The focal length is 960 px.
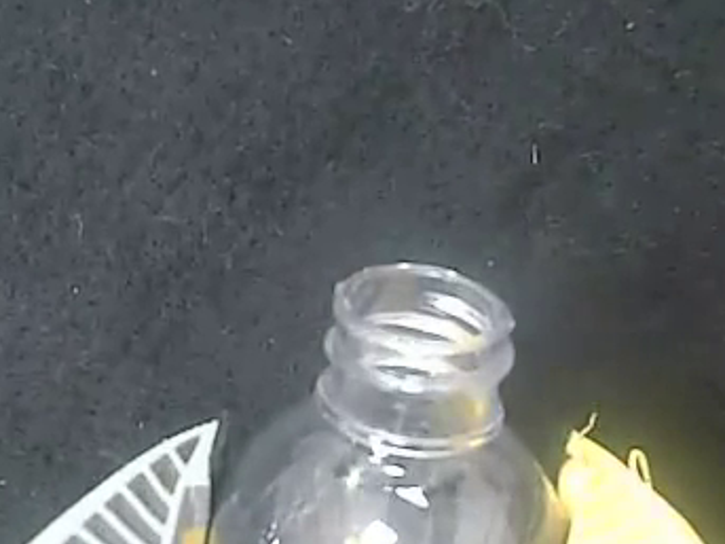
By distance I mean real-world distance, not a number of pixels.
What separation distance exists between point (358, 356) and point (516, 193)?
0.063m

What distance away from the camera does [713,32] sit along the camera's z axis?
15.6 cm

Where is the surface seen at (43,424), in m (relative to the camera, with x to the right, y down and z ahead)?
(-0.061, 0.029, 0.183)

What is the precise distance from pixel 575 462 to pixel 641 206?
5.2 cm

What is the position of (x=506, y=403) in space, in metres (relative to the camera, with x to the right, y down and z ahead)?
(0.025, 0.023, 0.166)

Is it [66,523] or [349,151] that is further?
[349,151]

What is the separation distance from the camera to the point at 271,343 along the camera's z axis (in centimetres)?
17.3

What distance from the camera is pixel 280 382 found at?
0.569ft

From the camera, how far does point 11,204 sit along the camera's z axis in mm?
180

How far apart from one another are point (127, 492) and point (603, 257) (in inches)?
3.47

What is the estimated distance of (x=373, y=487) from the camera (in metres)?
0.111

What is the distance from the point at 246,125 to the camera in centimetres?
17.1

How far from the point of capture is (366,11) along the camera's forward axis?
6.51 inches

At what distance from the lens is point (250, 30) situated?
169 millimetres

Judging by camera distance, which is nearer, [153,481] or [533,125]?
[153,481]

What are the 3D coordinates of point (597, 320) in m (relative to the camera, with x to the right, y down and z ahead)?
(0.039, 0.008, 0.162)

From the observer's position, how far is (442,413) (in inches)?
4.35

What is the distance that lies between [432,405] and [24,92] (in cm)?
10.8

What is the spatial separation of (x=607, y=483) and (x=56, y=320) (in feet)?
0.356

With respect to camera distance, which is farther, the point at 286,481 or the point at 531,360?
the point at 531,360

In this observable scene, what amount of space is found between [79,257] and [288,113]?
0.157ft
